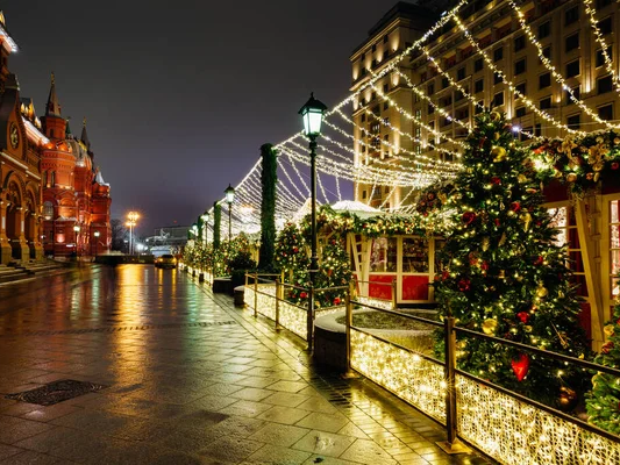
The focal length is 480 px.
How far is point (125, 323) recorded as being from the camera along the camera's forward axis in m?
10.3

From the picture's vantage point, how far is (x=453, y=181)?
548cm

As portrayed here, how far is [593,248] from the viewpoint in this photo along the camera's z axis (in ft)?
20.9

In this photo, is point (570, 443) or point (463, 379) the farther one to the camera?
point (463, 379)

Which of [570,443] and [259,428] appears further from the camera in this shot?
[259,428]

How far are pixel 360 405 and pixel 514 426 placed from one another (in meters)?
1.85

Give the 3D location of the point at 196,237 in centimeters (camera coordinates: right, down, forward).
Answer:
(-1106, 51, 4652)

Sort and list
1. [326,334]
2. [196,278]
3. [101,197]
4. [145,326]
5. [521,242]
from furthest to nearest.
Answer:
[101,197], [196,278], [145,326], [326,334], [521,242]

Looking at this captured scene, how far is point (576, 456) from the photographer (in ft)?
9.04

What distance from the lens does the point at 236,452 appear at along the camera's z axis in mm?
3661

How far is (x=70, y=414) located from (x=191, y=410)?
1.11m

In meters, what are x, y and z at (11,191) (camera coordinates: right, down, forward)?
(-19.48, -2.69, 31.51)

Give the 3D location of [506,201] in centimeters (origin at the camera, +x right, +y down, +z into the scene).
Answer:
(205, -32, 491)

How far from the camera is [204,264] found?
26677 mm

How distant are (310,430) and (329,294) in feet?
20.1

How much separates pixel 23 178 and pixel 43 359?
31.3 metres

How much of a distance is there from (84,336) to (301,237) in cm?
551

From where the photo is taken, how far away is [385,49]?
58329 millimetres

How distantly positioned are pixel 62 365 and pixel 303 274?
220 inches

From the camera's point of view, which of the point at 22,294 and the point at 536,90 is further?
the point at 536,90

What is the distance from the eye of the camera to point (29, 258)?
34321 mm

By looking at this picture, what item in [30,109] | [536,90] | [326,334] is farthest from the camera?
[30,109]

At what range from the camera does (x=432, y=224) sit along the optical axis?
43.5 ft
